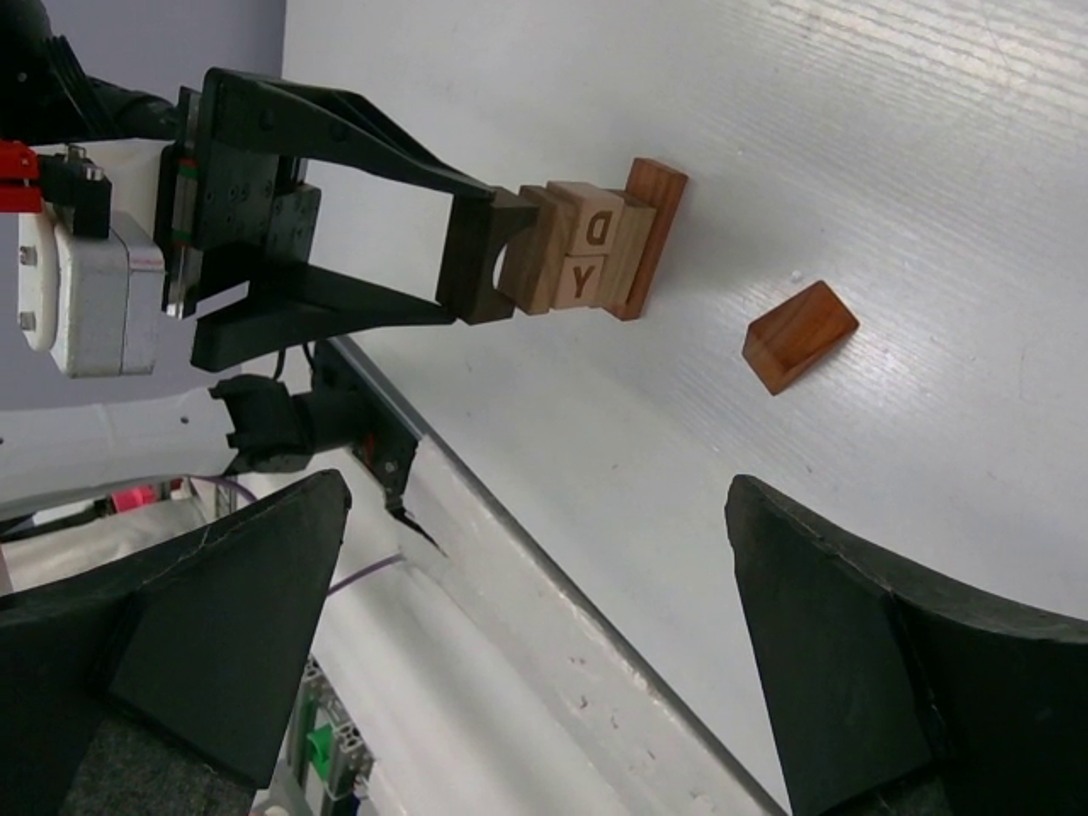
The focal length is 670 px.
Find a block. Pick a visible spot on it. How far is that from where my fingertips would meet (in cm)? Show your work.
Where the fingertips would meet: pixel (533, 487), depth ≈ 14.9 cm
Block: pixel (813, 322), depth ≈ 31.7 cm
Ahead = object depth − fingertip depth = 31.7 − 14.9 = 16.8 cm
Right of the fingertips ≈ 12.7 cm
Down from the fingertips ≈ -5.8 cm
Straight-line distance = √(ahead² + right² + down²) = √(16.8² + 12.7² + (-5.8)²) = 21.8 cm
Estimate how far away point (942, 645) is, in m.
0.065
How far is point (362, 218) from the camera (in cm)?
62.4
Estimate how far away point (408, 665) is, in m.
0.745
